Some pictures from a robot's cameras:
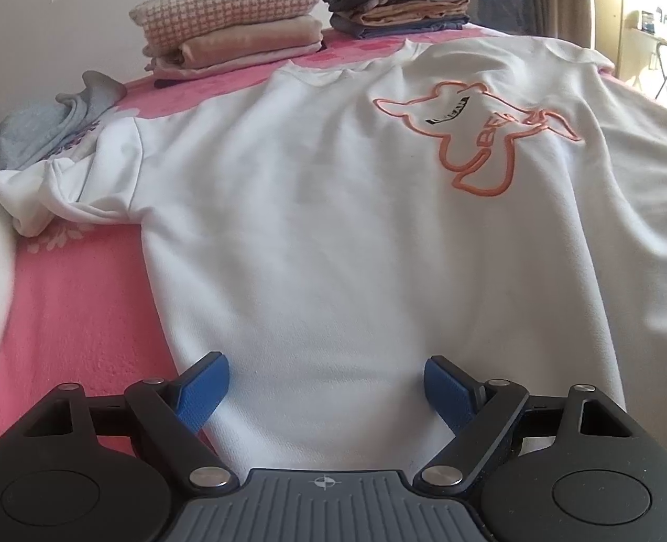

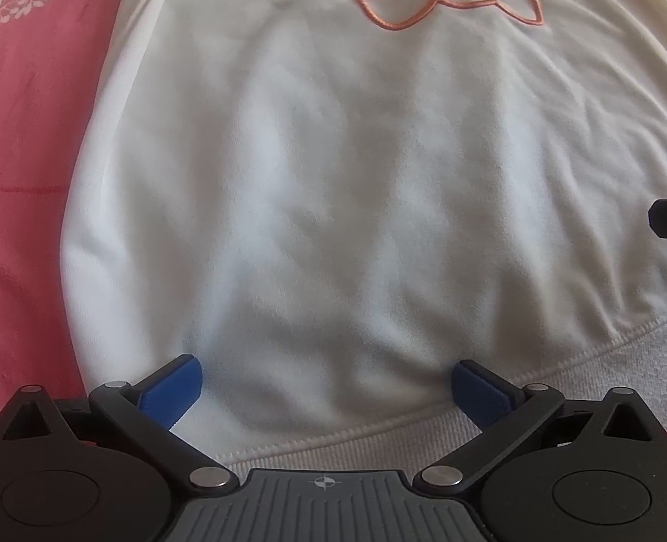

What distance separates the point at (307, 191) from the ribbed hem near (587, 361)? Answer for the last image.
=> approx 152 millimeters
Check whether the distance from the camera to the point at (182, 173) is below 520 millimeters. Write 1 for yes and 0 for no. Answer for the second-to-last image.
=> 1
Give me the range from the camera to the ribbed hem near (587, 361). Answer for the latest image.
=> About 152 millimeters.
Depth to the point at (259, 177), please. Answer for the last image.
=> The depth is 172 millimeters.
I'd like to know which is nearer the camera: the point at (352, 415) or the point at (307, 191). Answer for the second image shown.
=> The point at (352, 415), by the look of it.
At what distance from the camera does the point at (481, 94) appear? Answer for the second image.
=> It's 186 millimeters away.
